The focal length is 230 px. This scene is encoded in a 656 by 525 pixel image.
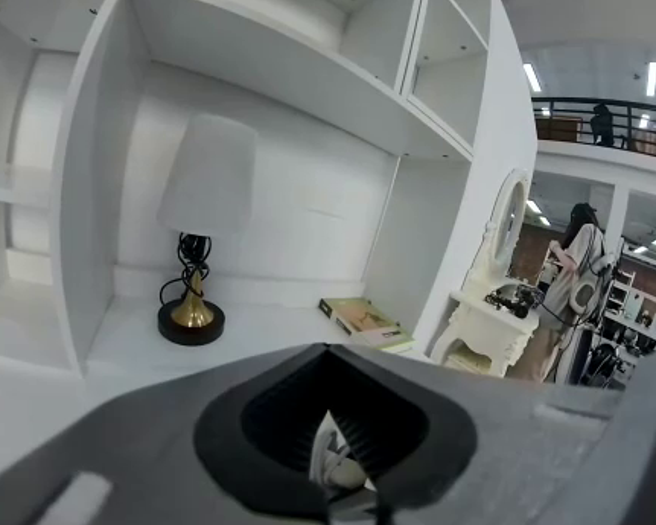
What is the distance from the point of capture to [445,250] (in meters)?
0.537

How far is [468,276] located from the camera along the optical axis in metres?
1.236

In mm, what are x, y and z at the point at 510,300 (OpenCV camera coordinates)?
(1001, 236, 1082)

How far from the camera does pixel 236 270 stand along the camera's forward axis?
1.764ft

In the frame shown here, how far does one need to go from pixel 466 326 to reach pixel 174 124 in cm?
145.5

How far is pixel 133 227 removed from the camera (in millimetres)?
386

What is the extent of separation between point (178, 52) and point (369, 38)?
36.9 cm

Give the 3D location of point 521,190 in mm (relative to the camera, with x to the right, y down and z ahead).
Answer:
(1377, -466, 1294)

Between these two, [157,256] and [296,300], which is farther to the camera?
[296,300]

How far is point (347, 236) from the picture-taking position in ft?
2.206

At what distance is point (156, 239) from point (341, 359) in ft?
1.623

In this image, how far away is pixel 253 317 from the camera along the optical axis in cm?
52.2

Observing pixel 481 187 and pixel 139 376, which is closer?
pixel 139 376

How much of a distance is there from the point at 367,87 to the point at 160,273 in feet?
1.764

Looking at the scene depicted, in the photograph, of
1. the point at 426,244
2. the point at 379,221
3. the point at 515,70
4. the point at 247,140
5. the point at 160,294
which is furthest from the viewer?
the point at 515,70

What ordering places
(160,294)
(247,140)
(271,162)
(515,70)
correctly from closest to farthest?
(247,140)
(160,294)
(271,162)
(515,70)

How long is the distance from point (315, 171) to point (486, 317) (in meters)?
1.112

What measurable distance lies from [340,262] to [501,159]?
1.175 meters

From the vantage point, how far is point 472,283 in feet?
4.015

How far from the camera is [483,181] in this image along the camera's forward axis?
3.247 ft

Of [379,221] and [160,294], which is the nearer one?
[160,294]

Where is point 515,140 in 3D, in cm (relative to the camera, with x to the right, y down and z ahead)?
(121.7, -74.3, 110.4)

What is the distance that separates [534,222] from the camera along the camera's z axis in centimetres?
416.5
